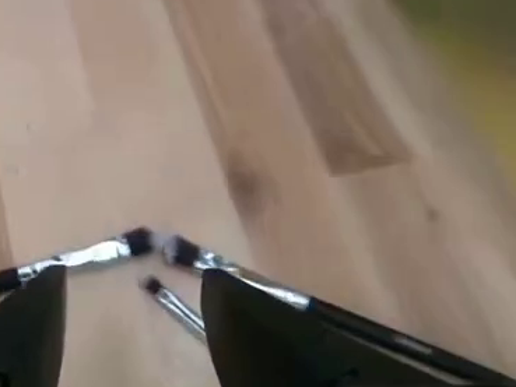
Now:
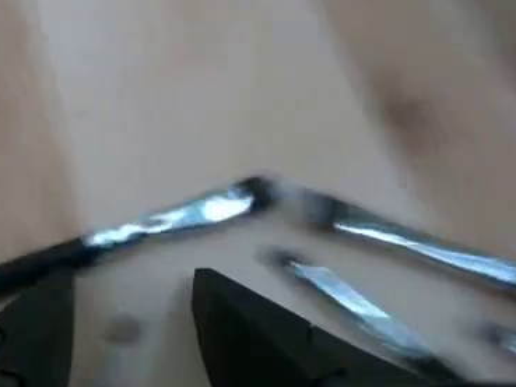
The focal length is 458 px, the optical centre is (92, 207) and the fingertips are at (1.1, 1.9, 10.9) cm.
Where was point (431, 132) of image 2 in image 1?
[261, 197]
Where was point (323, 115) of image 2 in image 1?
[193, 182]
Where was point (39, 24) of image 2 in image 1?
out of view
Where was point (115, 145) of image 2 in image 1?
[41, 200]
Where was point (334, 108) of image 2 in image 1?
[201, 177]
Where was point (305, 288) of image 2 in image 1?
[166, 311]
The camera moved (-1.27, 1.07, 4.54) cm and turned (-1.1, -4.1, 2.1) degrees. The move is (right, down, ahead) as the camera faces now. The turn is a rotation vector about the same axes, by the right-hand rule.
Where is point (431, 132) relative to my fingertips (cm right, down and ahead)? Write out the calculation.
Match in image 1: (261, 197)
Lens distortion: small
With the camera's turn undone = (261, 197) rotated by (1.1, 4.1, -2.1) degrees = (299, 181)
Disparity in x = 299 - 431 = -132 px
Pixels from centre = 299 - 92 = 207 px
Depth = (focal length * move right - pixels from centre * move ahead) / disparity = (458 * (-1.27) - 207 * 4.54) / (-132) = (-581.66 - 939.78) / (-132) = -1521.44 / (-132) = 11.5 cm
Right of the camera = (x - centre x) * depth / focal length = (431 - 92) * 11.5 / 458 = 8.5 cm
Down from the camera = (y - centre y) * depth / focal length = (132 - 207) * 11.5 / 458 = -1.9 cm
From the fingertips = (right, down, depth) - fingertips = (8.5, -1.9, 11.5) - (1.1, 1.9, 10.9) = (7.4, -3.8, 0.6) cm
Is that point where the fingertips would close? no
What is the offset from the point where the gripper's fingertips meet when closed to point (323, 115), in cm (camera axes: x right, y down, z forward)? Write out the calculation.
Match in image 1: (193, 182)
Lens distortion: small
With the camera's turn undone = (193, 182) rotated by (1.1, 4.1, -2.1) degrees = (227, 168)
Disparity in x = 227 - 323 = -96 px
Pixels from centre = 227 - 92 = 135 px
Depth = (focal length * move right - pixels from centre * move ahead) / disparity = (458 * (-1.27) - 135 * 4.54) / (-96) = (-581.66 - 612.9) / (-96) = -1194.56 / (-96) = 12.4 cm
Right of the camera = (x - centre x) * depth / focal length = (323 - 92) * 12.4 / 458 = 6.3 cm
Down from the camera = (y - centre y) * depth / focal length = (115 - 207) * 12.4 / 458 = -2.5 cm
From the fingertips = (right, down, depth) - fingertips = (6.3, -2.5, 12.4) - (1.1, 1.9, 10.9) = (5.2, -4.4, 1.5) cm
Is that point where the fingertips would close? no
